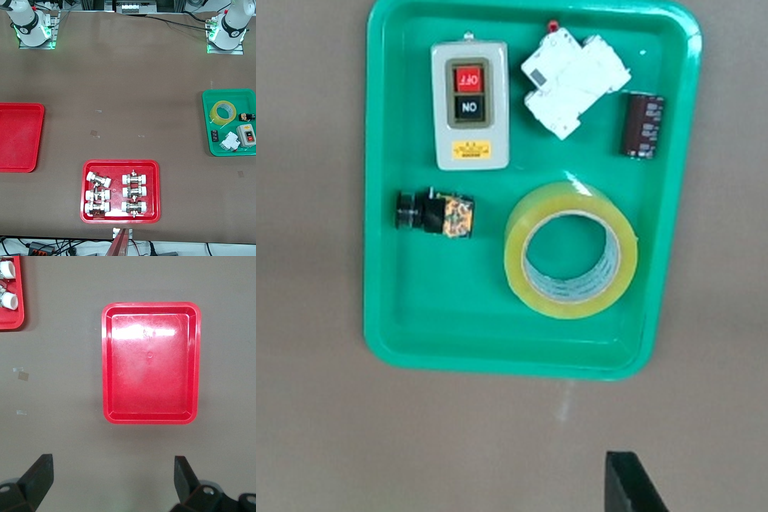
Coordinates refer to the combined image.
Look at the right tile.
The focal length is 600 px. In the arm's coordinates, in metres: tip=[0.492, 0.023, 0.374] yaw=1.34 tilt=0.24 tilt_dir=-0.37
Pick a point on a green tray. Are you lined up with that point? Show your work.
Green tray: at (418, 310)
Going straight down, the gripper lands at: (469, 173)
Error right in the image ≈ -0.052 m
Error up in the image ≈ -0.130 m
Image right, in the arm's axes = (cos(yaw), sin(yaw)) = (cos(1.34), sin(1.34)) = (0.229, 0.973)
Image up, in the arm's axes = (-sin(yaw), cos(yaw)) = (-0.973, 0.229)
Move = error right × image right + error up × image up = -0.052 × (0.229, 0.973) + (-0.130) × (-0.973, 0.229) = (0.115, -0.080) m
New position = tip + move = (0.492, 0.023) + (0.115, -0.080) = (0.607, -0.057) m
Length of the move = √(0.115² + (-0.080)²) = 0.140 m
Lined up (within 0.02 m)? 0.140 ≥ 0.02, so no
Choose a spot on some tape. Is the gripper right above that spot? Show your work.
Tape: at (573, 253)
Going straight down, the gripper lands at: (469, 173)
Error right in the image ≈ 0.092 m
Error up in the image ≈ -0.076 m
Image right, in the arm's axes = (cos(yaw), sin(yaw)) = (cos(1.34), sin(1.34)) = (0.229, 0.973)
Image up, in the arm's axes = (-sin(yaw), cos(yaw)) = (-0.973, 0.229)
Move = error right × image right + error up × image up = 0.092 × (0.229, 0.973) + (-0.076) × (-0.973, 0.229) = (0.095, 0.072) m
New position = tip + move = (0.492, 0.023) + (0.095, 0.072) = (0.587, 0.095) m
Length of the move = √(0.095² + 0.072²) = 0.119 m
Lined up (within 0.02 m)? 0.119 ≥ 0.02, so no
